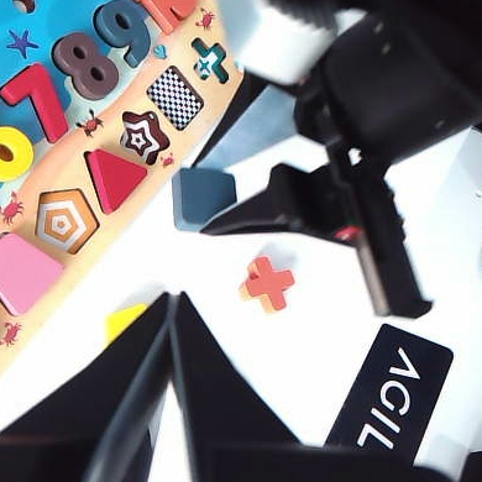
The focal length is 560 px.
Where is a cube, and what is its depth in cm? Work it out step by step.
Pixel: (205, 195)
Edge pixels: (204, 168), (204, 226)
Size in the image = 226 - 168 = 58 px
True size ~ 2.6 cm
Depth = focal length * true size / size in the image = 560 * 2.6 / 58 = 25.1 cm
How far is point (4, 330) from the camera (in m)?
0.278
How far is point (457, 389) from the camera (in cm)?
43.0
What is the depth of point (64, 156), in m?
0.317
